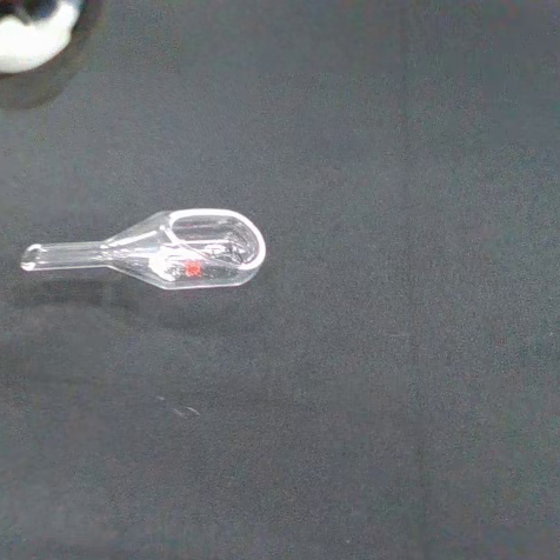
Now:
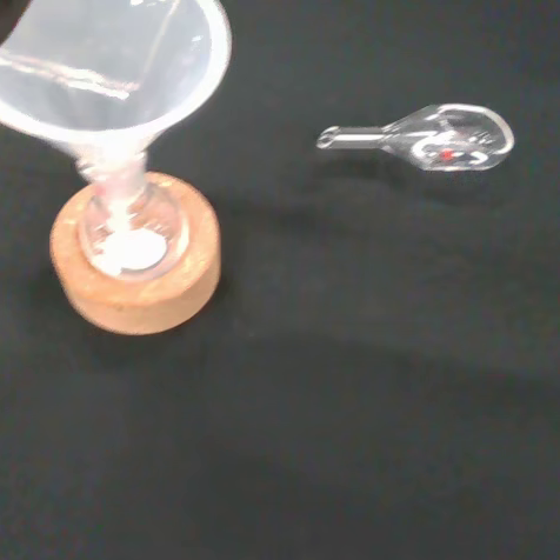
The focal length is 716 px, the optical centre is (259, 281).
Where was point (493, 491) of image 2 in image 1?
out of view
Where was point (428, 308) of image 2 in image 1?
[152, 481]
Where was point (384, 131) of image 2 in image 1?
[105, 245]
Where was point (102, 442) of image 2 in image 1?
out of view
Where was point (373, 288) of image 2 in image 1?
[81, 459]
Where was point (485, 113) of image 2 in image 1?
[233, 217]
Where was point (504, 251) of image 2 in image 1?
[254, 391]
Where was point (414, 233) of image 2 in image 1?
[144, 375]
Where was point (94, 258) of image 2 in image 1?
out of view
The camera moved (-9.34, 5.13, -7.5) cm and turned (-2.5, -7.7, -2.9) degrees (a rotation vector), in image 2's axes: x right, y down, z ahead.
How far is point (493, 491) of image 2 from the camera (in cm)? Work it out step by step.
Match in image 1: out of view, so can't triangulate
Estimated depth ~ 32.1 cm
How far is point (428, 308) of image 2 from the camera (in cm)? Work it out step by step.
Match in image 1: (152, 481)
Lens distortion: small
With the camera's turn undone = (152, 481) rotated by (2.5, 7.7, 2.9) degrees = (241, 442)
Shift in x = 241 - 428 = -187 px
Pixels from centre = 241 - 259 = -18 px
Depth = (focal length * move right - pixels from centre * move ahead) / shift = (716 * (-9.34) - (-18) * (-7.5)) / (-187) = (-6687.44 - 135) / (-187) = -6822.44 / (-187) = 36.5 cm
